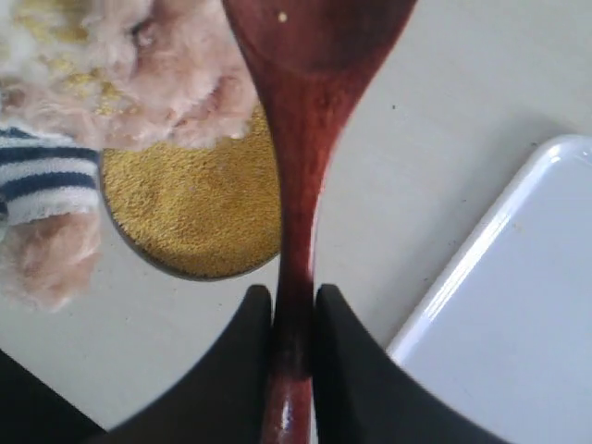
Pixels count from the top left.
Checking: how far is point <482, 252> from my camera right now? Answer in a sentence.
=> Measured from the camera, point <482, 252> is 13.6 in away.
what is distance of point <464, 340> to the camera
Answer in a sentence.
=> Point <464, 340> is at a depth of 13.7 in.
depth from camera for point <240, 13>
Answer in a sentence.
=> Point <240, 13> sits 3.7 in from the camera.
Could you check if point <122, 171> is closer to the camera than 27 in? Return a boolean.
=> true
Compute the depth of point <400, 46> in camera coordinates. Answer in a sentence.
=> Measured from the camera, point <400, 46> is 14.0 in away.
Need depth of point <213, 243> from the camera. Answer in a sentence.
=> Along the camera's viewing axis, point <213, 243> is 12.3 in out.
